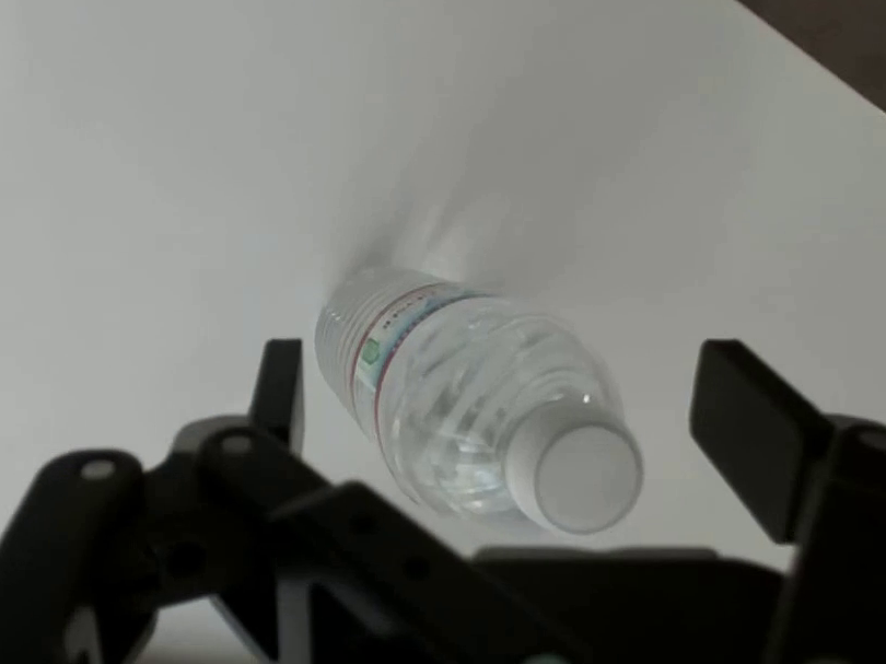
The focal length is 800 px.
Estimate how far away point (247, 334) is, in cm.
34.7
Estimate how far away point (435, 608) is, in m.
0.08
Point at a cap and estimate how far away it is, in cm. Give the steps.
Location: (573, 467)
Endpoints: (505, 458), (639, 489)
Apparent span = sqrt((639 - 505)^2 + (489 - 458)^2) = 138 px
True span ≈ 2.7 cm
Distance = focal length * true span / apparent span = 800 * 2.7 / 138 = 15.7 cm
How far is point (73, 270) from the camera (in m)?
0.33
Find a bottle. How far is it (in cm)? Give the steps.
Location: (471, 385)
Endpoints: (446, 513), (510, 300)
Apparent span = sqrt((510 - 446)^2 + (513 - 300)^2) = 222 px
True span ≈ 5.7 cm
Distance = focal length * true span / apparent span = 800 * 5.7 / 222 = 20.5 cm
